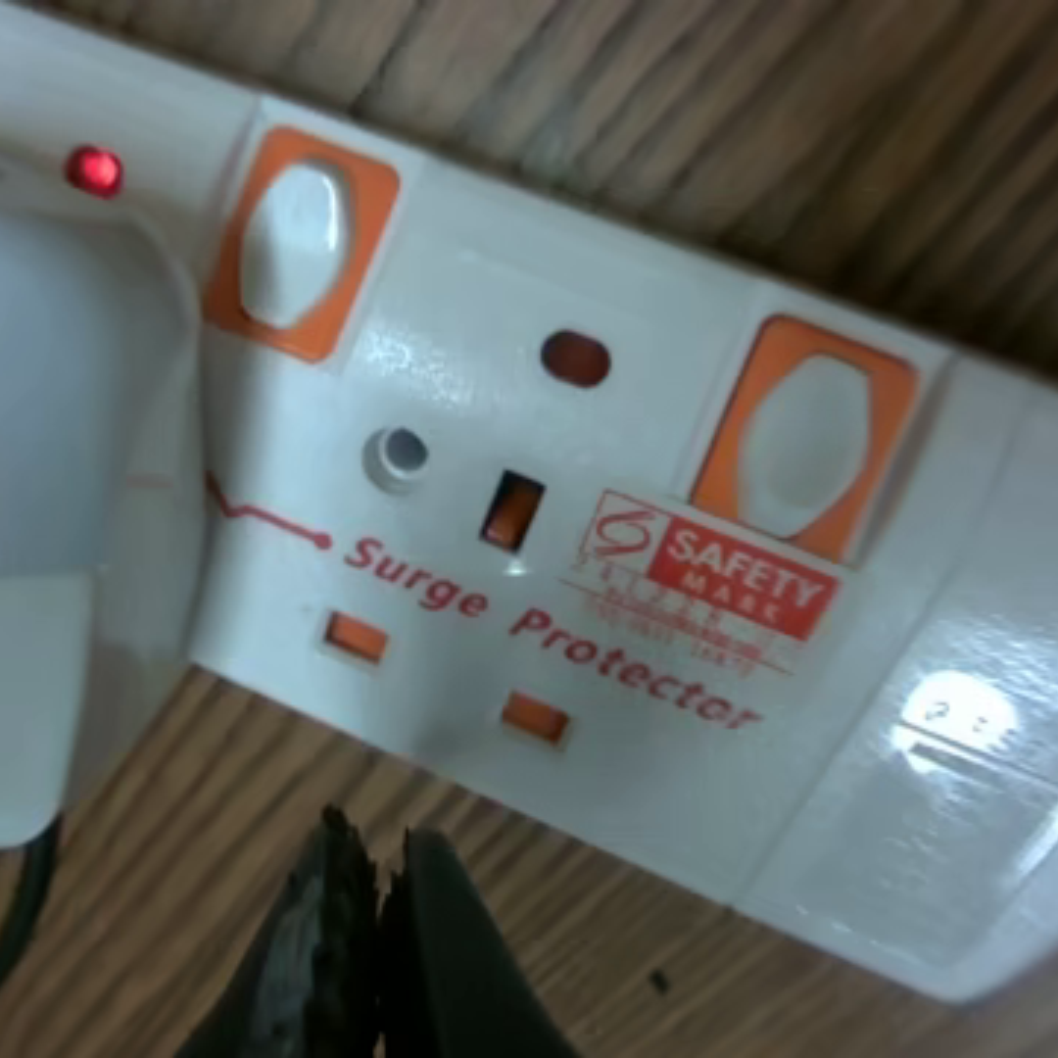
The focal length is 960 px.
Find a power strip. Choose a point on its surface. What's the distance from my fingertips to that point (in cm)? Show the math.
Where the fingertips would meet: at (398, 875), depth ≈ 9.5 cm
Power strip: at (862, 706), depth ≈ 9.6 cm
Forward = object depth - fingertip depth = 9.6 - 9.5 = 0.1 cm
Right of the fingertips ≈ 4.7 cm
Down from the fingertips ≈ -1.6 cm
Straight-line distance = √(forward² + right² + down²) = √(0.1² + 4.7² + (-1.6)²) = 5.0 cm
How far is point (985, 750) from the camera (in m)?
0.094
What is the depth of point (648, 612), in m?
0.098
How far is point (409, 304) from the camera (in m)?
0.096
